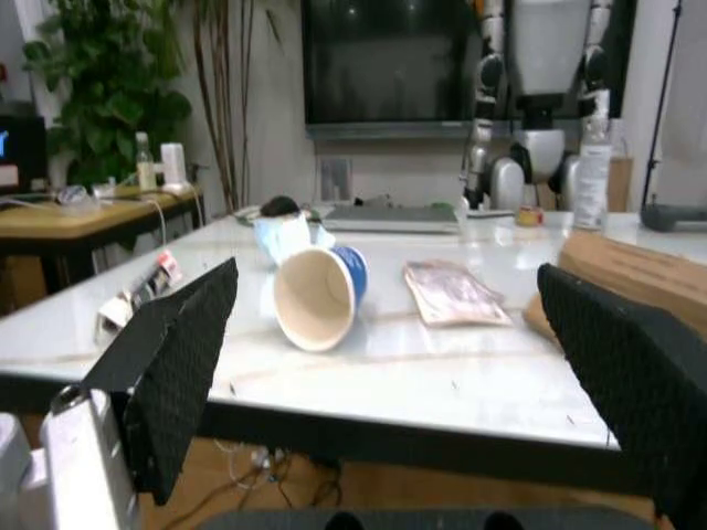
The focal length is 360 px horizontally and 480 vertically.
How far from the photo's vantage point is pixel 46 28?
2.303 m

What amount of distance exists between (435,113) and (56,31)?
8.269 feet

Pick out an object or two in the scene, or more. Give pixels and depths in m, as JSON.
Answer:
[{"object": "tipped blue-white paper cup", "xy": [320, 292], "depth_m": 0.385}]

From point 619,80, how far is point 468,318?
7.894 feet

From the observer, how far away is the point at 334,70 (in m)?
2.418

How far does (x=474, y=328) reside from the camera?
39.0 centimetres

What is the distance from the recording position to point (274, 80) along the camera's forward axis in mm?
2606

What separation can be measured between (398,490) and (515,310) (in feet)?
3.243

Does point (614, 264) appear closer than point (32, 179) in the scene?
Yes

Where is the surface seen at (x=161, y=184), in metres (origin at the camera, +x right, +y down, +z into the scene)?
(-0.872, -0.298, 1.654)

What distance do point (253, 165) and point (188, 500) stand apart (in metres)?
1.977

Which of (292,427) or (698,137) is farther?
(698,137)

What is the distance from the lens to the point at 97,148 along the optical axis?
2.200 meters

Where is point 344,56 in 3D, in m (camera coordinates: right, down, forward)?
(-0.036, -1.073, 2.388)

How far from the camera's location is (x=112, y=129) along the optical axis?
2.258m

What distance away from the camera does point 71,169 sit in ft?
7.788

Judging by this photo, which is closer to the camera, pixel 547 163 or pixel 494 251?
pixel 494 251

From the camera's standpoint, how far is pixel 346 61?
2.391 m
